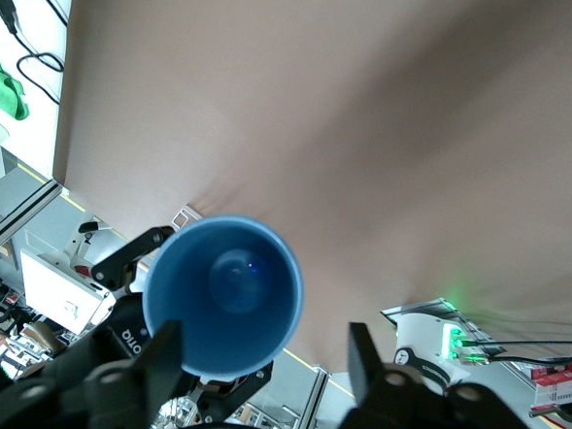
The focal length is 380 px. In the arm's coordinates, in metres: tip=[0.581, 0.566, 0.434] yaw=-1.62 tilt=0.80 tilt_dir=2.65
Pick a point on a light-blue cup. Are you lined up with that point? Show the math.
Light-blue cup: pixel (224, 277)
Where the gripper would land if lowered straight down: (296, 278)
Error right in the picture ≈ -0.047 m
Error up in the picture ≈ -0.035 m
Picture right, in the arm's axes = (cos(yaw), sin(yaw)) = (cos(-1.62), sin(-1.62)) = (-0.049, -0.999)
Picture up, in the arm's axes = (-sin(yaw), cos(yaw)) = (0.999, -0.049)
Move = error right · picture right + error up · picture up = -0.047 · (-0.049, -0.999) + (-0.035) · (0.999, -0.049) = (-0.033, 0.049) m
Target = tip + move = (0.581, 0.566) + (-0.033, 0.049) = (0.548, 0.615) m
Length of the move = √((-0.033)² + 0.049²) = 0.059 m
Lined up (within 0.02 m)? 0.059 ≥ 0.02, so no
